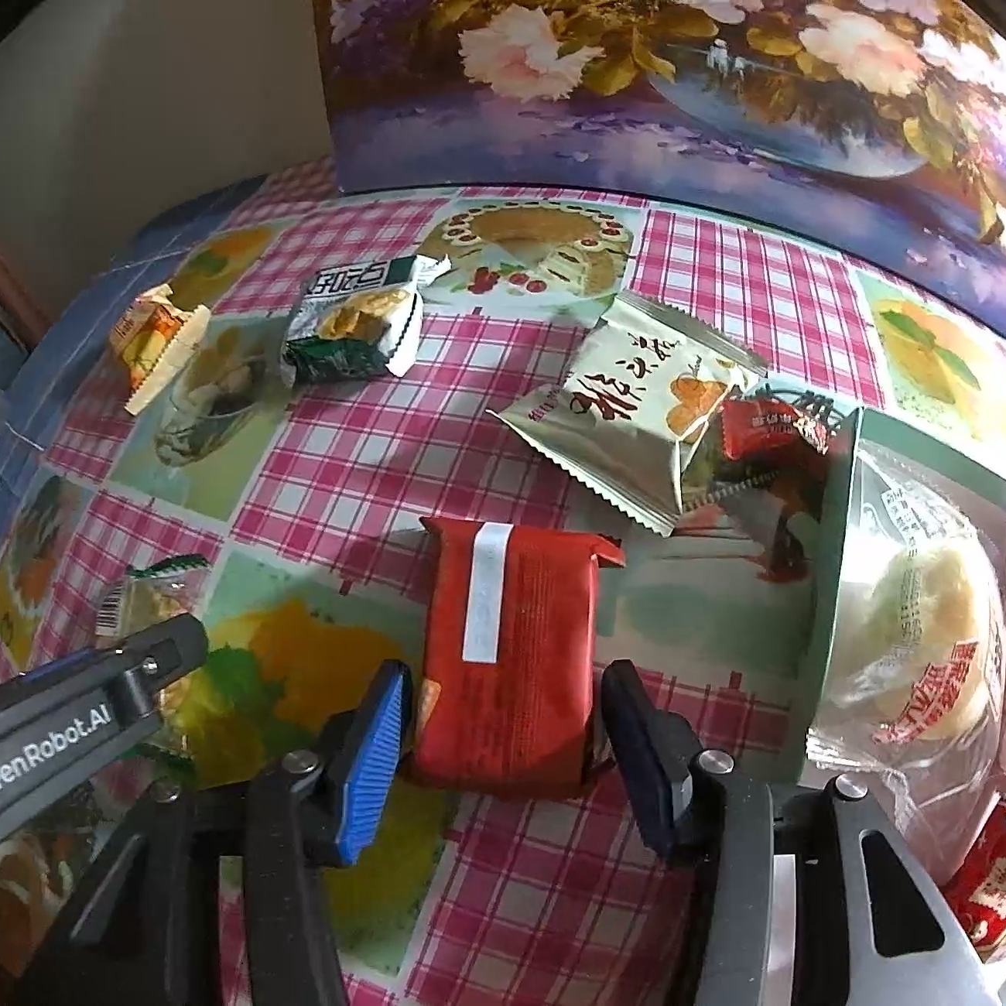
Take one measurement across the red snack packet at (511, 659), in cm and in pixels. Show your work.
True size ≈ 4.0 cm
Opposite edges: (423, 653), (593, 666)
Apparent size = √((593 − 423)² + (666 − 653)²) = 170 px
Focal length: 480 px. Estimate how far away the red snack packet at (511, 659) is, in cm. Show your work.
Distance from the camera = focal length × true size / apparent size = 480 × 4.0 / 170 = 11.3 cm
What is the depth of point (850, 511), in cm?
10.6
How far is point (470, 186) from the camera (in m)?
0.251
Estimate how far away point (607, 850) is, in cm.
10.8
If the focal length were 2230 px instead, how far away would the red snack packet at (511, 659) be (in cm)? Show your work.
Distance from the camera = focal length × true size / apparent size = 2230 × 4.0 / 170 = 52.5 cm
